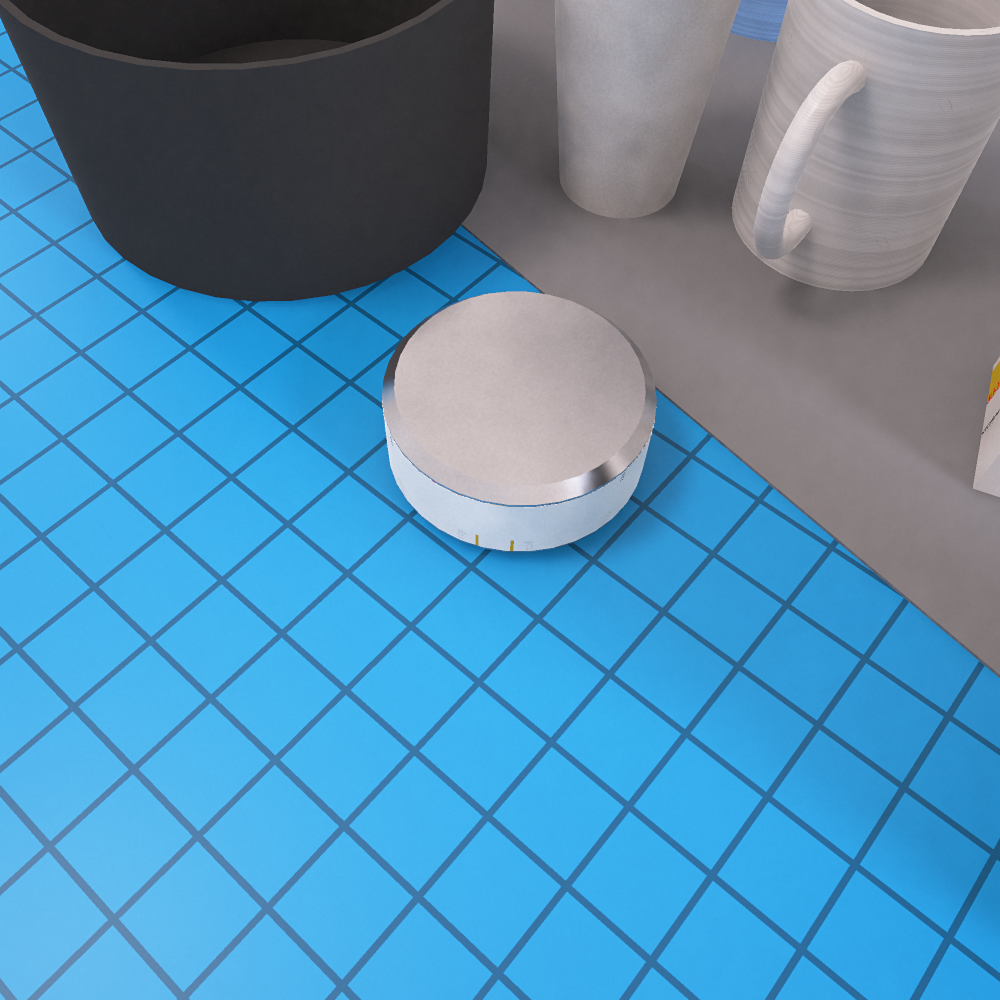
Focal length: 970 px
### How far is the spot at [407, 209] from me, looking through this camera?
34.7 cm

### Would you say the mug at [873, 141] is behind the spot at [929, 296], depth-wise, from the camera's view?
no

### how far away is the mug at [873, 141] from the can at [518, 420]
15.1 cm

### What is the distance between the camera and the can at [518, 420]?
28.8 cm

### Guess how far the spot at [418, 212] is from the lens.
35.2 cm

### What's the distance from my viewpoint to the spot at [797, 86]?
32.2 cm

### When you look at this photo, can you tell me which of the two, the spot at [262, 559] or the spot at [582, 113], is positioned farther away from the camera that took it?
the spot at [582, 113]

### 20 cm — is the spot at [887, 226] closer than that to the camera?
no

